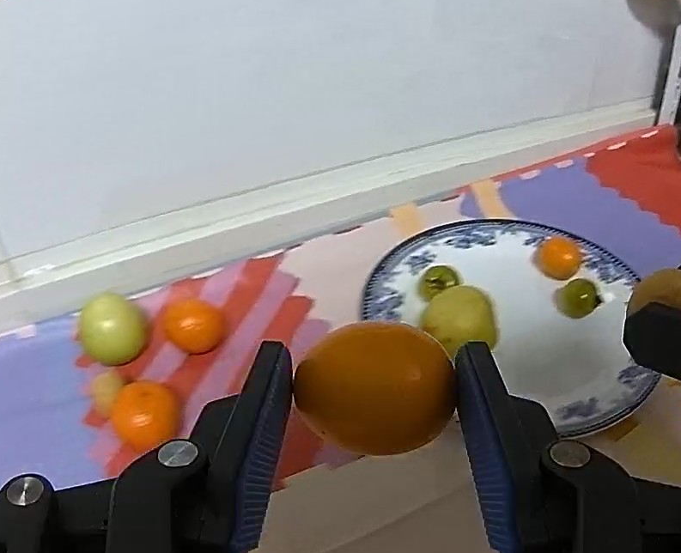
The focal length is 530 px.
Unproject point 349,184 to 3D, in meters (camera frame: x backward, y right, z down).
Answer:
(-0.426, 0.007, -0.075)

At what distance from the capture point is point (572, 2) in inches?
16.67

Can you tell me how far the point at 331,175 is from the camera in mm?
421

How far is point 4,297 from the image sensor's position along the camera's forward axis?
0.334 m

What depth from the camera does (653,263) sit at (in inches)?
15.69

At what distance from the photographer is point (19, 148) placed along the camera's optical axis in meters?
0.297

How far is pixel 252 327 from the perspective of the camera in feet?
1.202

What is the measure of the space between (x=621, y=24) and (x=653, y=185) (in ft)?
0.600

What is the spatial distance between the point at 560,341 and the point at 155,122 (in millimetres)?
314

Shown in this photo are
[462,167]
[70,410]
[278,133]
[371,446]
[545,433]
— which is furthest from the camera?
[462,167]

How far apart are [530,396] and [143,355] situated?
0.254 metres

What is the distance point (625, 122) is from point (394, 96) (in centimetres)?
32.4

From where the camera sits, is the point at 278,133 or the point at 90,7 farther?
the point at 278,133

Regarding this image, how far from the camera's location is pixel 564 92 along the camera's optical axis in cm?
48.8

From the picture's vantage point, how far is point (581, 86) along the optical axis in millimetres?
493

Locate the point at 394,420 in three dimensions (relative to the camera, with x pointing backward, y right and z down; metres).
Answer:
(-0.105, 0.011, 0.030)

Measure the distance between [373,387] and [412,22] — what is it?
1.141 ft

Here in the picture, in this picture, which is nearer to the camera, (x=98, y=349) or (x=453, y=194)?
(x=98, y=349)

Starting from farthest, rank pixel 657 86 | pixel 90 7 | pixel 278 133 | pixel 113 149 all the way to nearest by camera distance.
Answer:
pixel 657 86, pixel 278 133, pixel 113 149, pixel 90 7

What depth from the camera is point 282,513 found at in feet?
0.841

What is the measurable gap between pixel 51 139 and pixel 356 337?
292 millimetres

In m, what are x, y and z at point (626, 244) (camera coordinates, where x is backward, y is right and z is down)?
(-0.420, 0.253, -0.024)

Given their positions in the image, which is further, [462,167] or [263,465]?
[462,167]
